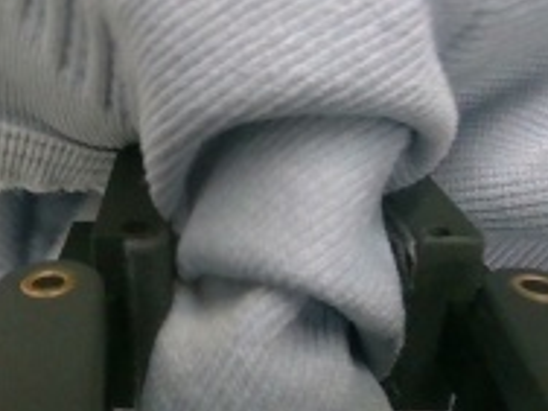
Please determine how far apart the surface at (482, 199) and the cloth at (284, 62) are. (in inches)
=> About 2.1 in, straight-line.
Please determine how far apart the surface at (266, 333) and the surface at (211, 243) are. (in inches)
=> About 0.5 in, straight-line.
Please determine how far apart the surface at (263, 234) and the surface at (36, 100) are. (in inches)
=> About 1.8 in, straight-line.
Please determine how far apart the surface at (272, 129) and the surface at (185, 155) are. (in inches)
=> About 0.4 in, straight-line.
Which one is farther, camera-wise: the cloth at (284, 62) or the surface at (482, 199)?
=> The more distant is the surface at (482, 199).
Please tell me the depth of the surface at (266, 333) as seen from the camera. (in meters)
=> Somewhere near 0.070 m.
